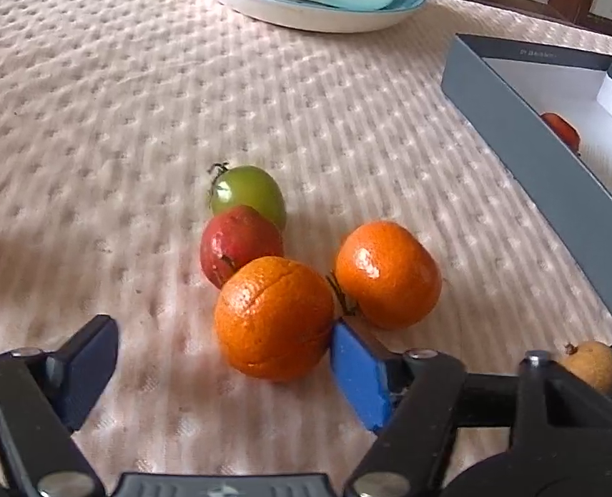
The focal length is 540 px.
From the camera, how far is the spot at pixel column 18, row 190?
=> Somewhere near 0.211 meters.
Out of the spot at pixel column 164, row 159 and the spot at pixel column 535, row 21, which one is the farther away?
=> The spot at pixel column 535, row 21 lies farther out.
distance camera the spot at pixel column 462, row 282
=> Approximately 0.224 meters.
